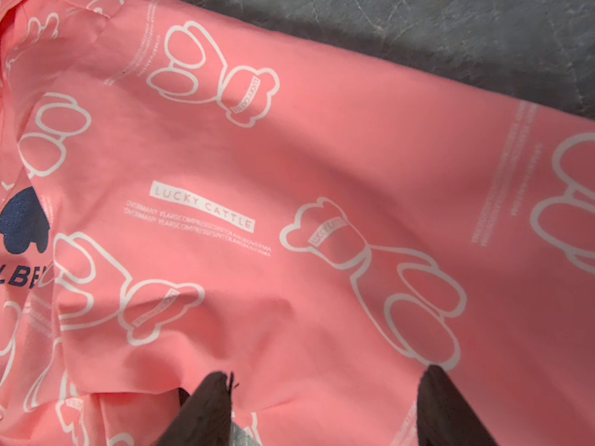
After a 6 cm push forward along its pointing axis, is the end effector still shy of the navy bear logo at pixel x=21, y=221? yes
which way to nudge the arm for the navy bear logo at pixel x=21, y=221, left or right Pretty sure it's left.
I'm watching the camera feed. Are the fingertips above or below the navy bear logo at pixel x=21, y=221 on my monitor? In the photo, the fingertips are below the navy bear logo at pixel x=21, y=221.
